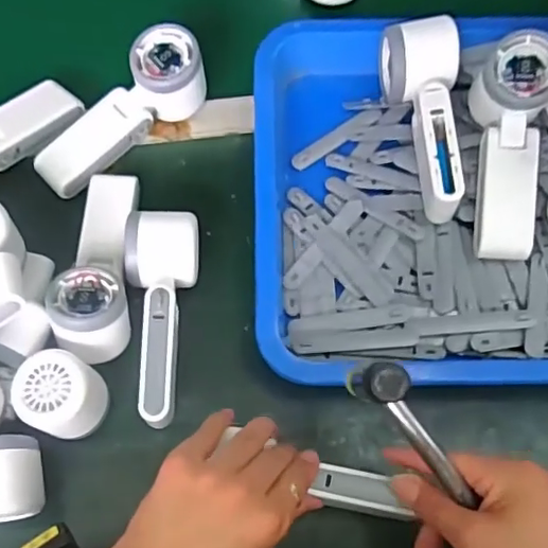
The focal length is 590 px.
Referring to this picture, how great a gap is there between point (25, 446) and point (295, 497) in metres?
0.20

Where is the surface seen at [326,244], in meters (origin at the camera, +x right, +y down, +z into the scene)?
(0.041, -0.021, 0.504)

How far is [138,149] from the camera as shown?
0.55 metres

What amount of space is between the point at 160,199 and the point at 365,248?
18.2 centimetres

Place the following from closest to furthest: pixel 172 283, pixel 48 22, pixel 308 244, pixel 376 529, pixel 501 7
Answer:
pixel 376 529
pixel 172 283
pixel 308 244
pixel 48 22
pixel 501 7

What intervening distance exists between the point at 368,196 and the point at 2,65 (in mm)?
569

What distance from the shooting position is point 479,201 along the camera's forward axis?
1.684 ft

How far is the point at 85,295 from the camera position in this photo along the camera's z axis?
0.43 m

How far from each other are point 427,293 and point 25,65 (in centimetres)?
65.9

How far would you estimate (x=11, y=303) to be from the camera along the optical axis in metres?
0.38

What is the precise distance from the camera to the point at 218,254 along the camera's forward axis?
1.681ft

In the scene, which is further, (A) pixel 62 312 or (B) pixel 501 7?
(B) pixel 501 7

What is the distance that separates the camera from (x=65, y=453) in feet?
1.37

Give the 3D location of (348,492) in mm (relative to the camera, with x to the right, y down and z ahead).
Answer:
(50, 148, 385)

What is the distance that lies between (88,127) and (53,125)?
0.03m

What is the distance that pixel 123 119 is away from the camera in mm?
529

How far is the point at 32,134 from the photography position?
514 mm

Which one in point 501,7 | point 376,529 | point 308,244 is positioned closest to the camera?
point 376,529

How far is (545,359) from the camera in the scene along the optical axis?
461 millimetres

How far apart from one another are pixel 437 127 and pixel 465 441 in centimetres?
24.8

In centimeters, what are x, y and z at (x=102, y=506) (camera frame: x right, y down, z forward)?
(-13.6, 18.4, 43.3)

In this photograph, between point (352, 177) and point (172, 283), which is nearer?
point (172, 283)

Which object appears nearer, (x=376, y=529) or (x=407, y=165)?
(x=376, y=529)
